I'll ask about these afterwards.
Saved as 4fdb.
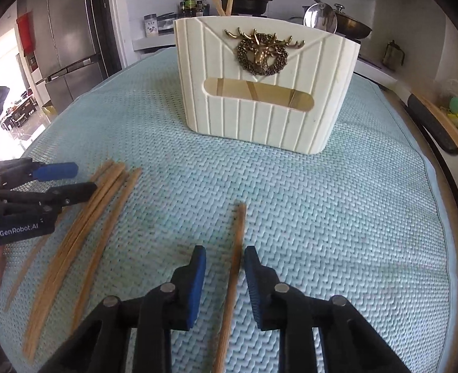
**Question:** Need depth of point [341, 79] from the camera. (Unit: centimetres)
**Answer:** Roughly 11.6 centimeters

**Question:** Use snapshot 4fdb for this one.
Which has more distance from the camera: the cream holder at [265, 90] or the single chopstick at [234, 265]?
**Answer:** The cream holder

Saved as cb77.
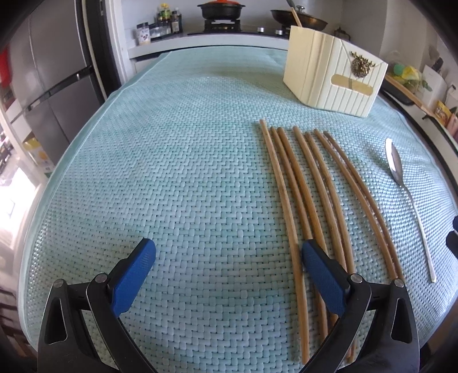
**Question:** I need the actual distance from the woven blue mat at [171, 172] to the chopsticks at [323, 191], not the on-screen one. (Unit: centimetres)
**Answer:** Roughly 13.5 centimeters

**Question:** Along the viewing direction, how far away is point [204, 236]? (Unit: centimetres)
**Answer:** Roughly 12.1 centimeters

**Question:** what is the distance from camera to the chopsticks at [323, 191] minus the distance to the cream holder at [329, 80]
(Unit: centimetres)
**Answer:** Roughly -5.3 centimeters

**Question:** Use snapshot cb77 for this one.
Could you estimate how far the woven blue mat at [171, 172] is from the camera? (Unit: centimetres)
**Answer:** Roughly 15.6 centimeters

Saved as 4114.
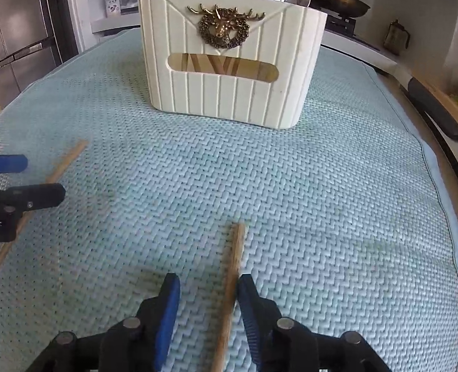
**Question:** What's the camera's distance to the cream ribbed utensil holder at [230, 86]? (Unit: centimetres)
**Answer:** Roughly 19.1 centimeters

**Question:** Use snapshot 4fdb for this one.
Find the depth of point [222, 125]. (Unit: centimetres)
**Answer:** Roughly 18.6 centimeters

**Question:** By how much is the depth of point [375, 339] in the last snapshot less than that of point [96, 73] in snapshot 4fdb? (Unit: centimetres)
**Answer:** 55.5 centimeters

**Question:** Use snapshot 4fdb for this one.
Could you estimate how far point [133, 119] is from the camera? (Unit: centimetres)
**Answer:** Roughly 23.3 centimeters

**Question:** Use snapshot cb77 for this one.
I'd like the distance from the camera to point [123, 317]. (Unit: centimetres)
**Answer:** Roughly 8.1 centimeters

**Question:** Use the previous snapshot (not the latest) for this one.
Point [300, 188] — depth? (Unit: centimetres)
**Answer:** Roughly 14.3 centimeters

